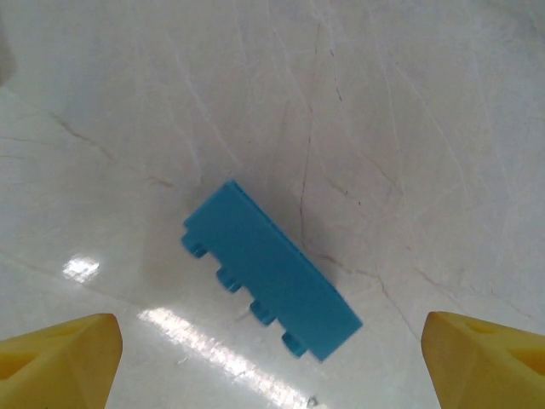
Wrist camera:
the blue lego end-to-end length: 6.3 cm.
depth at the blue lego: 10.3 cm.
the blue lego span across: 2.0 cm.
